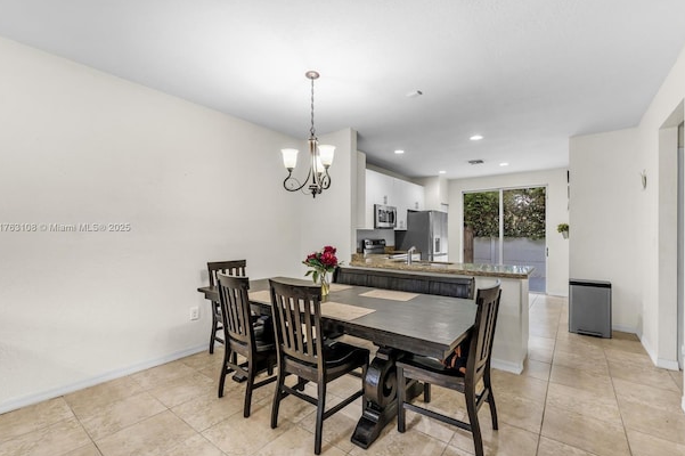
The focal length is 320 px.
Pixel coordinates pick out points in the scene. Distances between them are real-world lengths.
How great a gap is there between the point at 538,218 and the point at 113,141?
273 inches

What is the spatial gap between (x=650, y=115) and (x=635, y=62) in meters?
1.20

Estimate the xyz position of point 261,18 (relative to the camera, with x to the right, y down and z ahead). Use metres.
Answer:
(-0.49, -1.26, 1.96)

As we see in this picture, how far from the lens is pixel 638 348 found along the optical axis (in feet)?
11.1

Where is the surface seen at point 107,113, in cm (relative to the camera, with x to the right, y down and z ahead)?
(-194, -95, 272)

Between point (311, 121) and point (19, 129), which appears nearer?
point (19, 129)

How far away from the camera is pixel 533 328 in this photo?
4.13m

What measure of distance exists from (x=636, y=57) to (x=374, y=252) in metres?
4.04

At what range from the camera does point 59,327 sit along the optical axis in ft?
8.17

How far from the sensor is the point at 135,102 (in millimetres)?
2870

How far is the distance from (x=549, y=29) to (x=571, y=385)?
2643 millimetres

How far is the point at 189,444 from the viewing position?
194cm

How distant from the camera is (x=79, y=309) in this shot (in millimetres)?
2579

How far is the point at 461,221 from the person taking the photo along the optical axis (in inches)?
288

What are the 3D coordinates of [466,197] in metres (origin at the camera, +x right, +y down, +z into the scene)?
(2.82, -0.69, 7.29)

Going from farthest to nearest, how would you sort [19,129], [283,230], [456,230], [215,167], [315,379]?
[456,230]
[283,230]
[215,167]
[19,129]
[315,379]

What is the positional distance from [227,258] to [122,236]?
1.03 meters

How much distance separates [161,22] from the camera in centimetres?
201

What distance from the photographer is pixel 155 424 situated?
6.99 ft

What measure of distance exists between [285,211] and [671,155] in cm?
394

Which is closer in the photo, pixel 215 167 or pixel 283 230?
pixel 215 167

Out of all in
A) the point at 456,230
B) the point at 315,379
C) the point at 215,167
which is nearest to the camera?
the point at 315,379

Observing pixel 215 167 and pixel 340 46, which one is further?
pixel 215 167
